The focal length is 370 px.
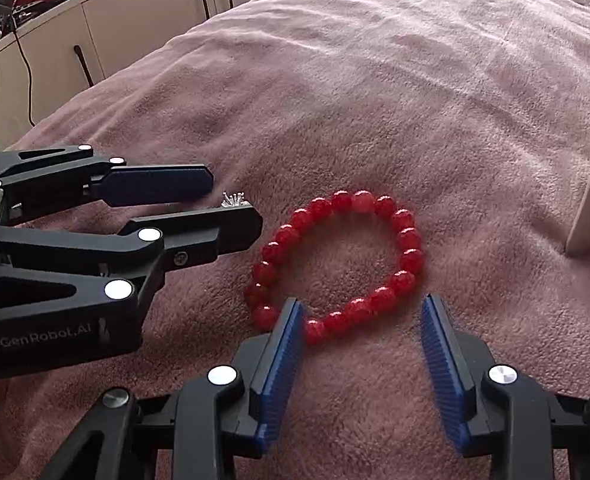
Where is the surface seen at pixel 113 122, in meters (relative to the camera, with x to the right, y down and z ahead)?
(-0.131, -0.077, 0.226)

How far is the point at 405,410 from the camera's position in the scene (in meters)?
0.101

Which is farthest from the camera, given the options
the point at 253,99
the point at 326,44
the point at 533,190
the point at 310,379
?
the point at 326,44

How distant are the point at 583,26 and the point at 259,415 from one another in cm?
45.2

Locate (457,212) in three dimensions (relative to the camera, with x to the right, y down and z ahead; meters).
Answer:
(0.068, -0.011, 0.142)

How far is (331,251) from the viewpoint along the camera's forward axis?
0.146m

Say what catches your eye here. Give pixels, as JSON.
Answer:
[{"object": "red bead bracelet", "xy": [338, 259]}, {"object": "silver ornament", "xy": [234, 198]}]

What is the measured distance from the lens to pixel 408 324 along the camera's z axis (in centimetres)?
11.9

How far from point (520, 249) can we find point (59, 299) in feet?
0.504

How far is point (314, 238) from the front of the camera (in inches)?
5.92

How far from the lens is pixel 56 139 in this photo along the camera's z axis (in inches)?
9.32

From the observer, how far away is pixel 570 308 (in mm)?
106

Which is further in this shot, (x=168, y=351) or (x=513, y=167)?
(x=513, y=167)

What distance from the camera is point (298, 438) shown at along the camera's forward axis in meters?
0.103

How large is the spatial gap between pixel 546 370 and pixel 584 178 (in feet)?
0.352

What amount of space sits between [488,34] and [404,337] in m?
0.267

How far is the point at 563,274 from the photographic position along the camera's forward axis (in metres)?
0.117

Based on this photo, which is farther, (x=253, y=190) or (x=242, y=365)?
(x=253, y=190)
